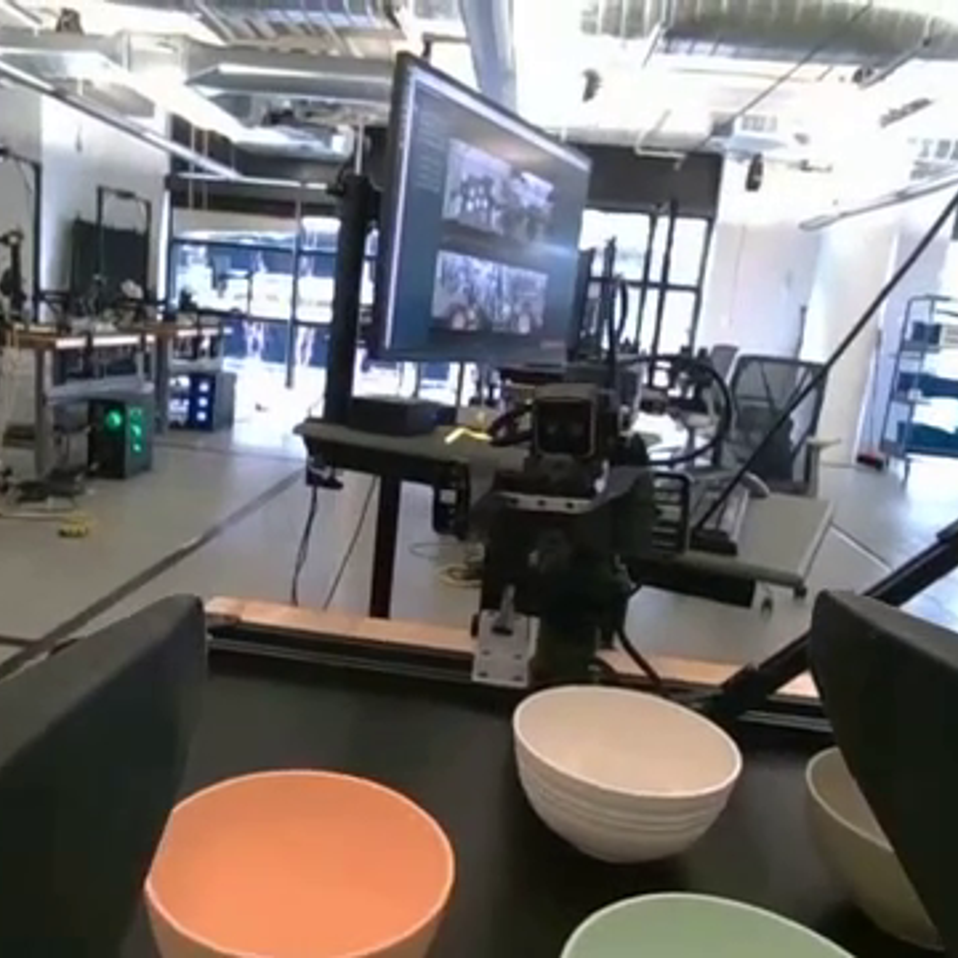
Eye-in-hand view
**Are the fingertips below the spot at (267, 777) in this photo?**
No

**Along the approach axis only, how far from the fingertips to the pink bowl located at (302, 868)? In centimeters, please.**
27.3 centimeters

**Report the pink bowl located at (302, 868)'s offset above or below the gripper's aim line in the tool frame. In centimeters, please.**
Down by 30.0 centimeters

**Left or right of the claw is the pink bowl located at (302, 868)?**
Left

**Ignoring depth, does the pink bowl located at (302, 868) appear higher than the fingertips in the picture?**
No

